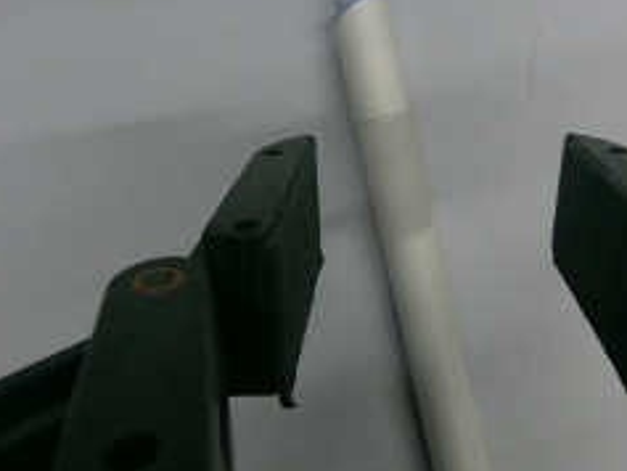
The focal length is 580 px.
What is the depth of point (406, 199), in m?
0.130
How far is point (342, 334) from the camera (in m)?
0.137
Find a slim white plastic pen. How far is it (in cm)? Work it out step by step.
Position in the image: (408, 247)
Endpoints: (386, 265), (440, 253)
Apparent size = sqrt((440 - 386)**2 + (265 - 253)**2) = 55 px
Physical size ~ 1.3 cm
Distance = focal length * physical size / apparent size = 580 * 1.3 / 55 = 13.7 cm
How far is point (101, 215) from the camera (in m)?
0.125
